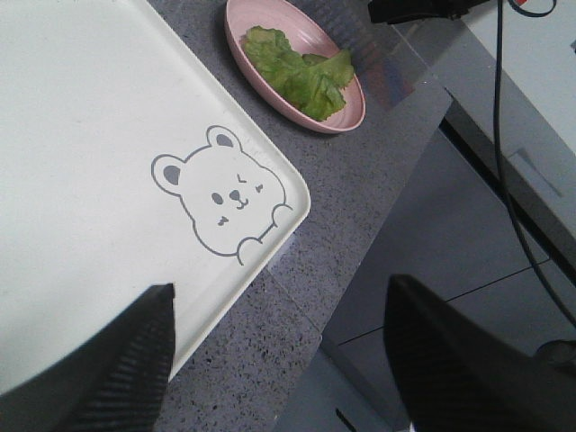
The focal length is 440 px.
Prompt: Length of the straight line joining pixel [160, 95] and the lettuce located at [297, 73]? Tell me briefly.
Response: I'd say 172 millimeters.

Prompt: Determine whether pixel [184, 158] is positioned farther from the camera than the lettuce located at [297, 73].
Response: no

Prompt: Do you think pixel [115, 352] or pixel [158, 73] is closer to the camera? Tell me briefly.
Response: Pretty sure it's pixel [115, 352].

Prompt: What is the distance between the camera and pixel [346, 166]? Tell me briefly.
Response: Pixel [346, 166] sits about 490 millimeters away.

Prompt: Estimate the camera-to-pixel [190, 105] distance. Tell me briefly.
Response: That's 377 millimeters.

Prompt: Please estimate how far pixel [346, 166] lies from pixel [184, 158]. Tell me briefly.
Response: That's roughly 207 millimeters.

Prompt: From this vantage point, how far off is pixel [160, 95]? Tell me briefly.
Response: It's 362 millimeters away.

